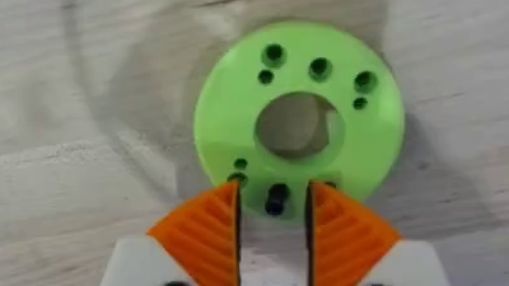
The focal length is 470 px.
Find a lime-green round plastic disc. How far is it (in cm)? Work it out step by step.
Pixel: (294, 57)
Edges: (198, 149), (397, 86)
Size in the image = sqrt((397 - 198)^2 + (149 - 86)^2) = 209 px
True size: about 8.7 cm
Depth = focal length * true size / size in the image = 470 * 8.7 / 209 = 19.6 cm
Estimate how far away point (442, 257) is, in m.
0.246
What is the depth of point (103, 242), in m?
0.245
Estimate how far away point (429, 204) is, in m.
0.233
